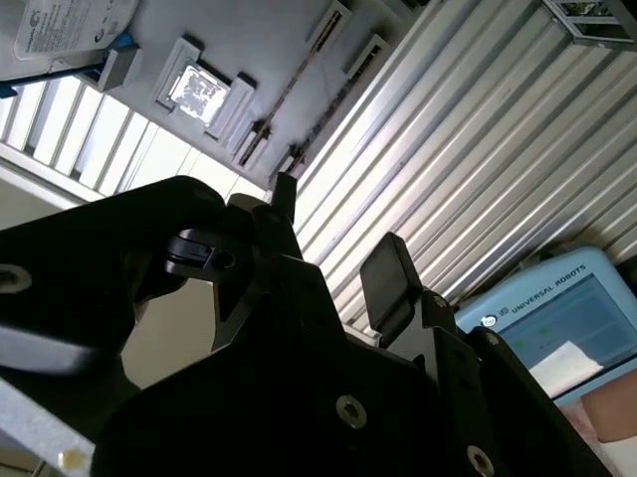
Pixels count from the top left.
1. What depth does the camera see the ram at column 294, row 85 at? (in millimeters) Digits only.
313
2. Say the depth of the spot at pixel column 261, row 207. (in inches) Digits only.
4.7
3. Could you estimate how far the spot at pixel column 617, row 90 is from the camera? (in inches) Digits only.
12.9
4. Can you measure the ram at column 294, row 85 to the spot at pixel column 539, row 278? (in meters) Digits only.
0.291
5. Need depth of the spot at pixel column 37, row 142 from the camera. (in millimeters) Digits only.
338
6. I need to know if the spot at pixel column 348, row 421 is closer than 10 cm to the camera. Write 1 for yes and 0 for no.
1
